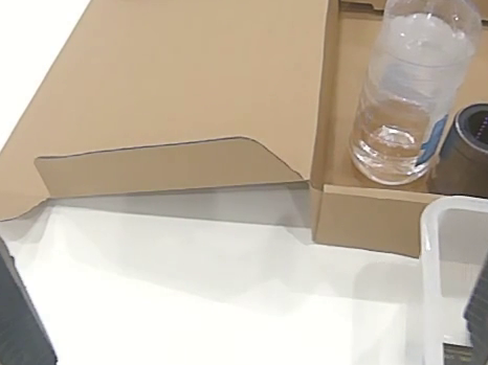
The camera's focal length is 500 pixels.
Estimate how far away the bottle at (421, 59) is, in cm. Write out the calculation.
Physical size ~ 5.9 cm
Edges: (374, 46), (465, 72)
Size in the image = sqrt((465 - 374)**2 + (72 - 46)**2) = 95 px
Distance from the camera = focal length * physical size / size in the image = 500 * 5.9 / 95 = 31.1 cm
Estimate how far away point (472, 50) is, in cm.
30.6
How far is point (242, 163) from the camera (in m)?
0.316
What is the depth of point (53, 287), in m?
0.357
